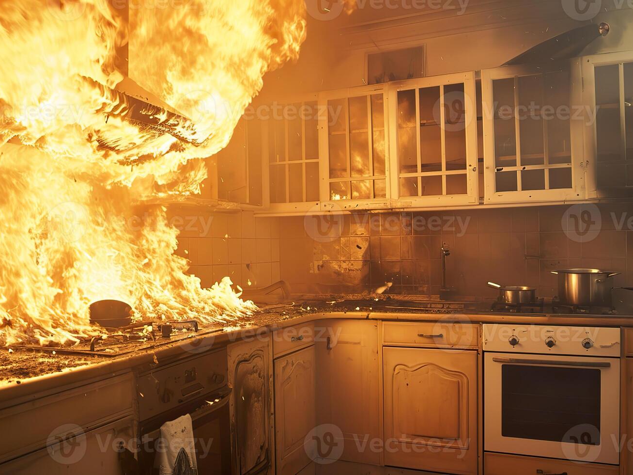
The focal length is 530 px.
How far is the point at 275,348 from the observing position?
2.83m

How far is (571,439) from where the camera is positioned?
118 inches

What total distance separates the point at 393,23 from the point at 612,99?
167 cm

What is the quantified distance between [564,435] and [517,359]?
467 millimetres

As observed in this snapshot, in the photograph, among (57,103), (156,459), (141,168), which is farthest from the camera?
(141,168)

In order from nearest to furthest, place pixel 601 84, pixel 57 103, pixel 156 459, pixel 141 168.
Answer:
pixel 156 459, pixel 57 103, pixel 141 168, pixel 601 84

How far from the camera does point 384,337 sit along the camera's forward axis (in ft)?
10.9

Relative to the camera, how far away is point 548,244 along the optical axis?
150 inches

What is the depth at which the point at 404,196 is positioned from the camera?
12.6 feet

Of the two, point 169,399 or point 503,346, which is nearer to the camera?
point 169,399

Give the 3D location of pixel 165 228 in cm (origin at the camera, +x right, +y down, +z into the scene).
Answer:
(-92, -6, 318)

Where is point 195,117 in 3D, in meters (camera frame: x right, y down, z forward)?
(-0.72, -0.72, 3.14)

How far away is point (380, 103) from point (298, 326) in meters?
1.80

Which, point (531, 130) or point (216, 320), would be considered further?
point (531, 130)

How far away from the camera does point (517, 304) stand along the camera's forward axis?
338 centimetres

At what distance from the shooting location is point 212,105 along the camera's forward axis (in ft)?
10.8

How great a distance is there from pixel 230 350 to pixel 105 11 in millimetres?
1684

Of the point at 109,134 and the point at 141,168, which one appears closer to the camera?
the point at 109,134

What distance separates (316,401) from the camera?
11.2 ft

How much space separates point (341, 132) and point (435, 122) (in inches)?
27.2

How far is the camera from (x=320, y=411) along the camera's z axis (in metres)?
3.41

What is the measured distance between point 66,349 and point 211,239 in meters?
1.77

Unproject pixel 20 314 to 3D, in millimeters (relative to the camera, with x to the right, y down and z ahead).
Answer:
(-1295, 338, 2270)
